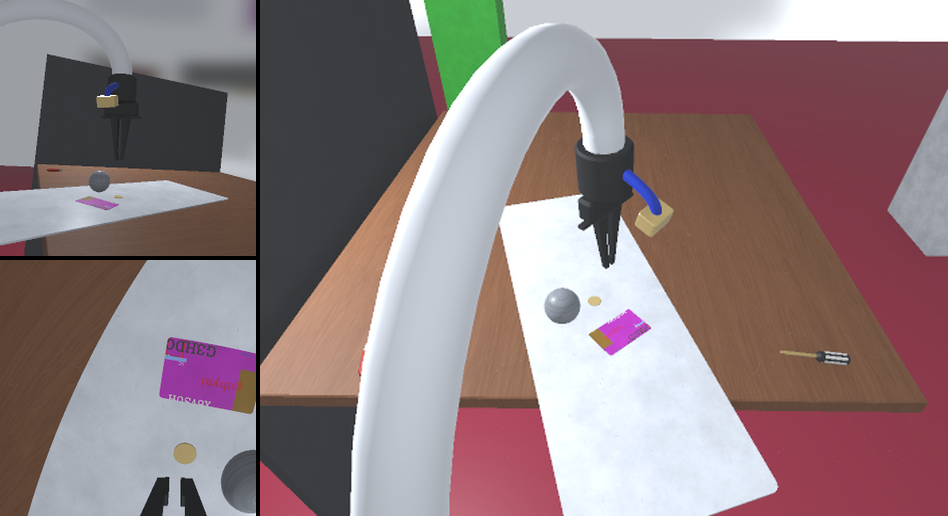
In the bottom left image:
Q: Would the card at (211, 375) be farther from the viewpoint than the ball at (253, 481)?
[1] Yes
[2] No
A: 1
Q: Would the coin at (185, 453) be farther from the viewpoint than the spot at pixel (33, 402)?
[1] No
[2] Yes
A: 1
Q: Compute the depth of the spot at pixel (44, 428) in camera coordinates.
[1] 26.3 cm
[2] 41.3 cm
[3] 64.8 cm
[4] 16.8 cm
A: 1
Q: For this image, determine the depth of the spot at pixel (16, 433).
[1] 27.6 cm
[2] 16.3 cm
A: 1
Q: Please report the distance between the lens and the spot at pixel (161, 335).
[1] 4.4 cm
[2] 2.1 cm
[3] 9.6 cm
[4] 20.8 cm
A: 4
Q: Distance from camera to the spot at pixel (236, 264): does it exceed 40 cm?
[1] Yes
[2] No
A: 2
